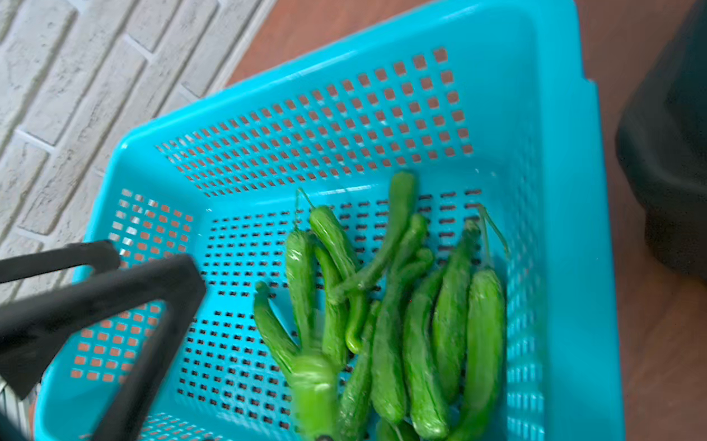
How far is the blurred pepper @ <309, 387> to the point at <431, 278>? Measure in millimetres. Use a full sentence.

The segment joining the blurred pepper @ <309, 387> and the point at <431, 278> has a length of 97mm.

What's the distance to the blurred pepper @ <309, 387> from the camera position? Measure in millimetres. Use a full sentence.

The camera's distance to the blurred pepper @ <309, 387> comes out to 226mm.

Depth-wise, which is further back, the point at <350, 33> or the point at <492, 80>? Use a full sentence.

In this photo, of the point at <350, 33> and the point at <492, 80>, the more distant one is the point at <350, 33>.

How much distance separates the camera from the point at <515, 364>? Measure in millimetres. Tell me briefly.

The point at <515, 364> appears at a camera distance of 192mm.

